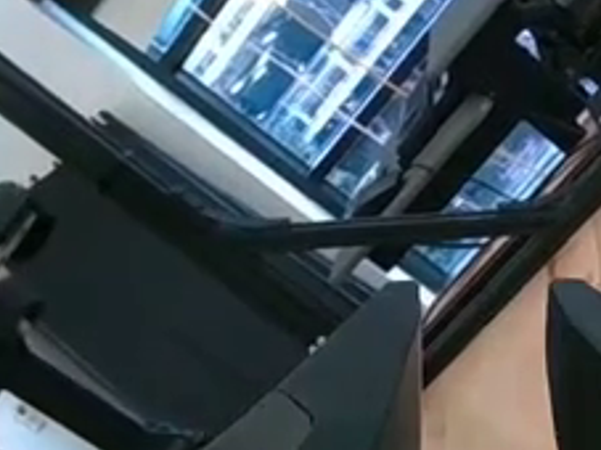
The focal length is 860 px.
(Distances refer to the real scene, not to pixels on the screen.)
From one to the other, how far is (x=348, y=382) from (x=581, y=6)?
25.60 inches

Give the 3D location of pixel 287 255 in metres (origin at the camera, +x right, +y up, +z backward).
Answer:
(-0.009, -0.028, -0.829)

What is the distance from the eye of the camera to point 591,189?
0.728 metres

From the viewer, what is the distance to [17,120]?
78.7cm

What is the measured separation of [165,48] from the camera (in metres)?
3.719

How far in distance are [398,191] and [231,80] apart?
2533 millimetres

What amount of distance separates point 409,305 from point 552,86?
3.774ft

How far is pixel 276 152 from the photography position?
3756 millimetres

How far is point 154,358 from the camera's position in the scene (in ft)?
10.184

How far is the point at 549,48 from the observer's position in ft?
2.290

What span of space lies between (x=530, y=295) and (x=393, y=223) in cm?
13.7

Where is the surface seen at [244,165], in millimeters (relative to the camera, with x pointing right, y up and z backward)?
(-222, 258, -3713)

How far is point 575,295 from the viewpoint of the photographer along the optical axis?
97 mm

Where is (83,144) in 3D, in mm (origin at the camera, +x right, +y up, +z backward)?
(-188, 73, -786)

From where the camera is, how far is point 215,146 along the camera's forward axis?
371.4 centimetres

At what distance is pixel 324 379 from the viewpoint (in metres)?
0.076
